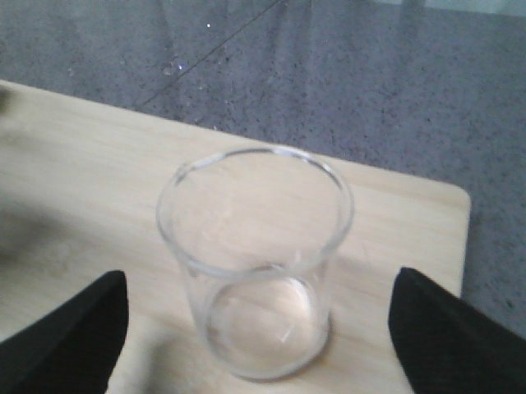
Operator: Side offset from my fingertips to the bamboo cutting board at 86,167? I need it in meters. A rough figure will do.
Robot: left 0.09
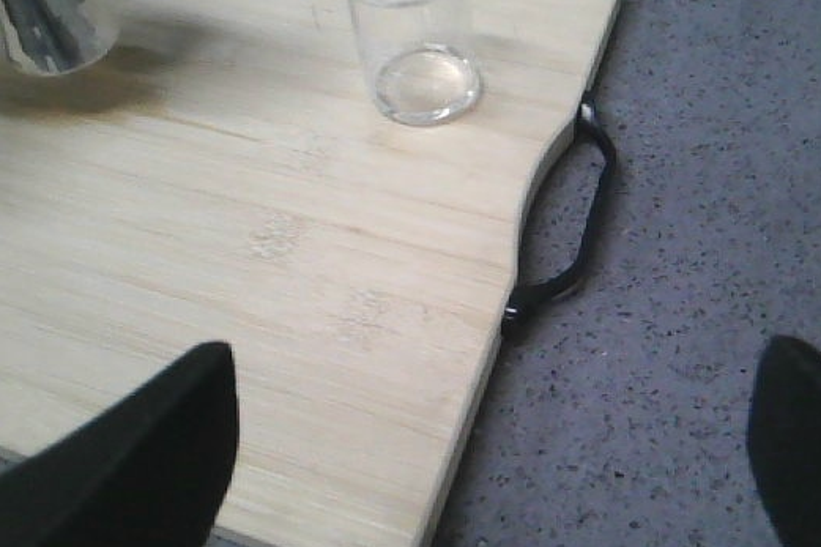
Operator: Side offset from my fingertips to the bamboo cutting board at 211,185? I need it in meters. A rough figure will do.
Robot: left 0.11
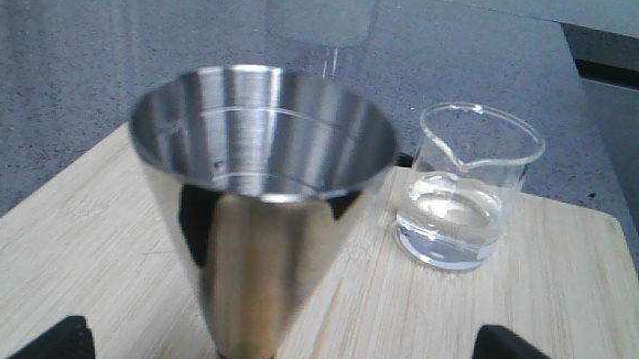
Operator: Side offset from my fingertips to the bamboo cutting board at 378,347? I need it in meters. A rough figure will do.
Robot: right 0.04
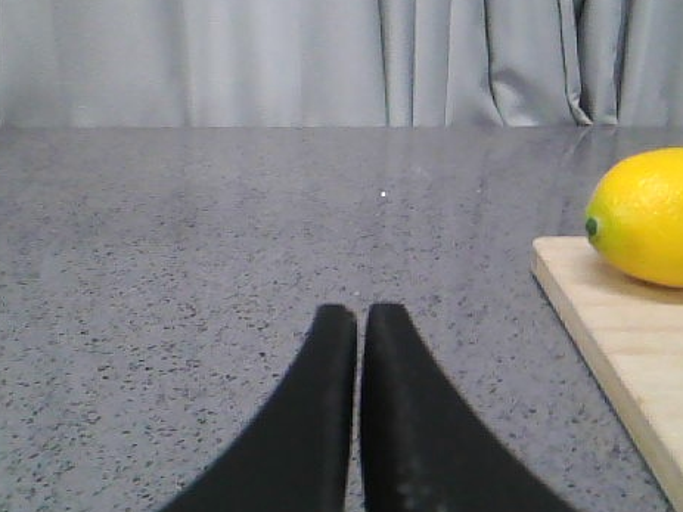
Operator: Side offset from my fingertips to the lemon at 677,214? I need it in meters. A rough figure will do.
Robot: right 0.14
